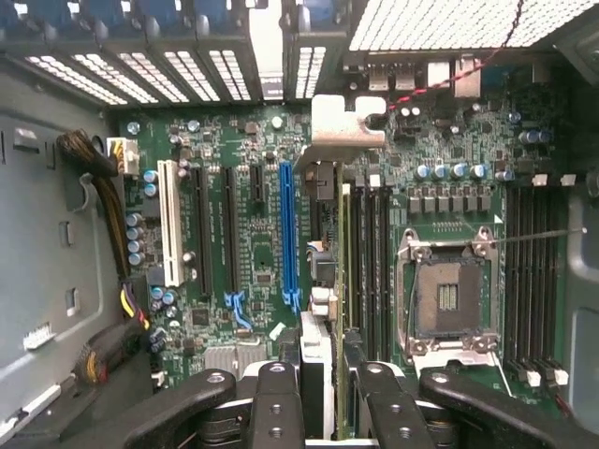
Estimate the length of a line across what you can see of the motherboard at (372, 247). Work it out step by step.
Real size ≈ 31.4 cm
Edges: (131, 264), (563, 234)
Size in the image = sqrt((563 - 131)^2 + (264 - 234)^2) = 433 px
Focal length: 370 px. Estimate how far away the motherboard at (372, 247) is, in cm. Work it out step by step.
Distance = focal length * real size / size in the image = 370 * 31.4 / 433 = 26.8 cm
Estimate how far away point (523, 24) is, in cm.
19.5
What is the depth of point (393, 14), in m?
0.177
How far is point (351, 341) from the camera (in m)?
0.139
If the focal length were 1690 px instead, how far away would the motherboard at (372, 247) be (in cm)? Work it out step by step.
Distance = focal length * real size / size in the image = 1690 * 31.4 / 433 = 122.6 cm
